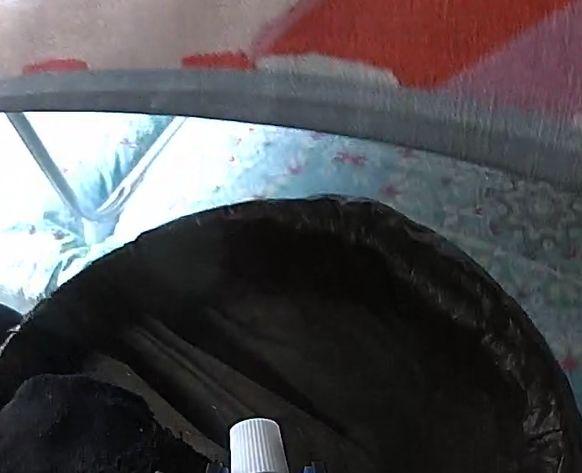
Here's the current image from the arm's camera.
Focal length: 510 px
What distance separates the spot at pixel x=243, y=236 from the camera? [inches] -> 7.3
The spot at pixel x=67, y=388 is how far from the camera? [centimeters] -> 13.9
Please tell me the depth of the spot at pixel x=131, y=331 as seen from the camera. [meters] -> 0.201
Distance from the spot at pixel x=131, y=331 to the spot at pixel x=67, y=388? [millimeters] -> 62
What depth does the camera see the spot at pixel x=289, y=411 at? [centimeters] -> 21.5
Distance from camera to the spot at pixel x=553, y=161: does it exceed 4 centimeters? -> Yes.
